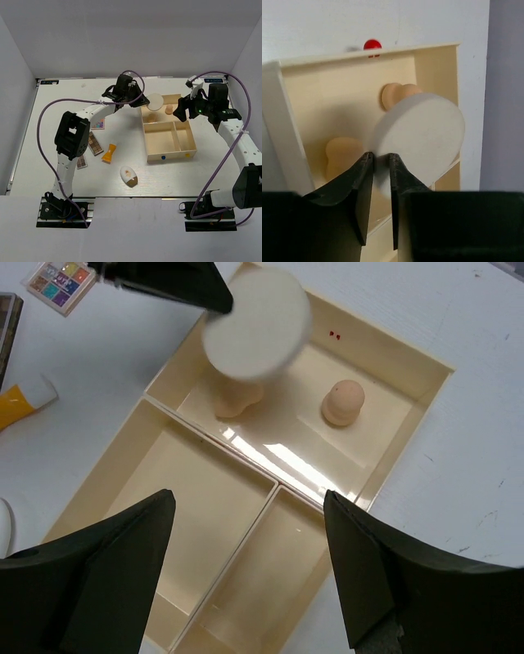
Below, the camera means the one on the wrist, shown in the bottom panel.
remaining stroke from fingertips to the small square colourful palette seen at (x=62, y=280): 14 inches
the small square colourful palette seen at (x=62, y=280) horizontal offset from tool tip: 10 inches to the left
